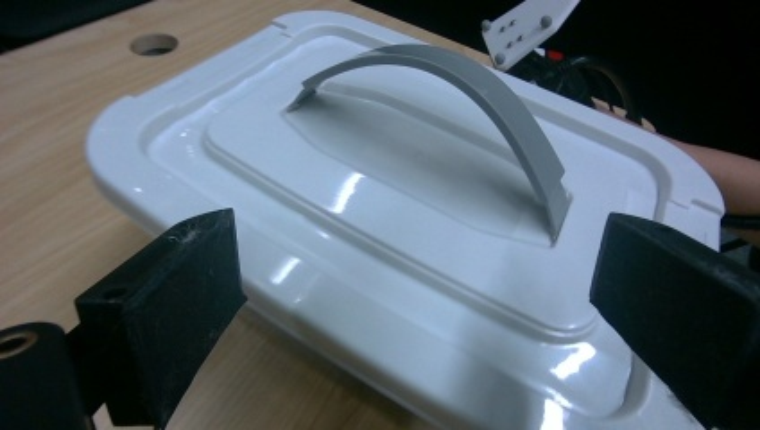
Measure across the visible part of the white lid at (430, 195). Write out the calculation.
Physical size ≈ 11.9 cm
Opposite edges: (356, 374), (484, 66)
Apparent size = √((484 − 356)² + (374 − 66)²) = 334 px
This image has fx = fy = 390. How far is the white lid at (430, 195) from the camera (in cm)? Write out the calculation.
Depth = focal length × physical size / apparent size = 390 × 11.9 / 334 = 13.9 cm
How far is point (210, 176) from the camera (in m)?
0.159
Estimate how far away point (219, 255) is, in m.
0.080
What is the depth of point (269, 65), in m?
0.207
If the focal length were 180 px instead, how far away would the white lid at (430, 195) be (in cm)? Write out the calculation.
Depth = focal length × physical size / apparent size = 180 × 11.9 / 334 = 6.4 cm
